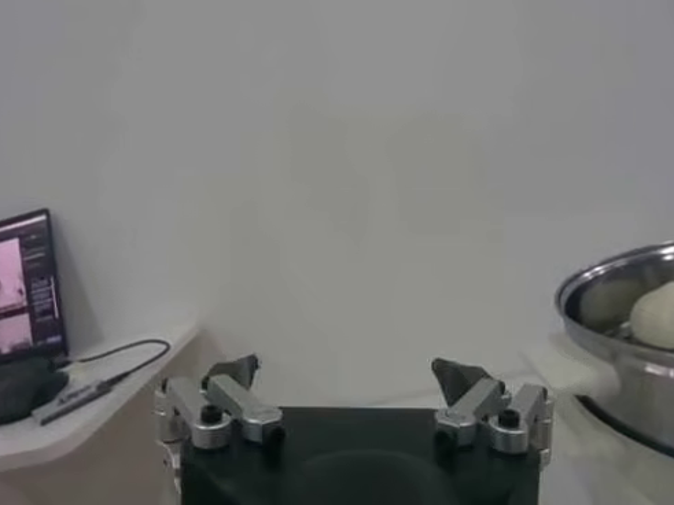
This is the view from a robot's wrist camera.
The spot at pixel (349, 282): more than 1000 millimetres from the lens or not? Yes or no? no
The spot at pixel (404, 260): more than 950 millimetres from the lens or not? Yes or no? no
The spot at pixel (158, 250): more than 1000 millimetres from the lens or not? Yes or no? no
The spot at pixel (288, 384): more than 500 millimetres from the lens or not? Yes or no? yes
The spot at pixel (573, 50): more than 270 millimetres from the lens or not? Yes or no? yes
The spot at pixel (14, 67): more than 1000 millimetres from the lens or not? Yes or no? no
